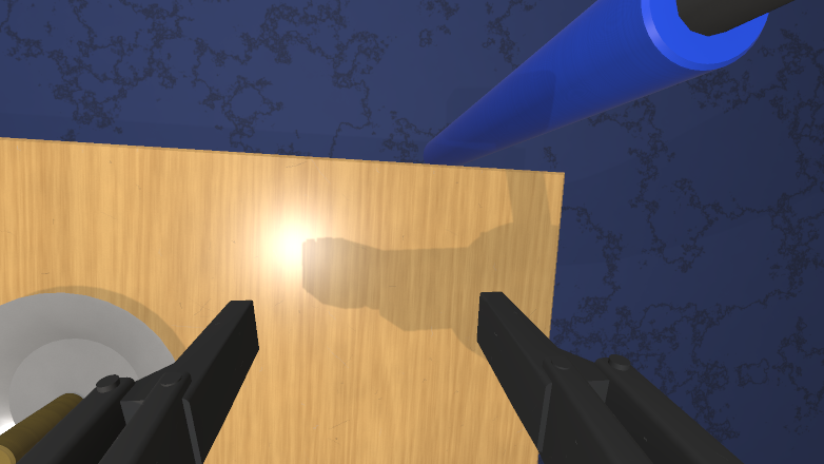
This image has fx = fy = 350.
The forward offset of the plate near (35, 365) from the gripper's fingertips along the gripper's axis is 8.4 cm.
In the wrist camera image, pointing straight at the cylinder requires the gripper to move down.
Aligning the fingers with the plate, as seen in the wrist camera, takes a vertical move of 7.7 cm down.
Aligning the TCP with the plate requires a shift to the left.
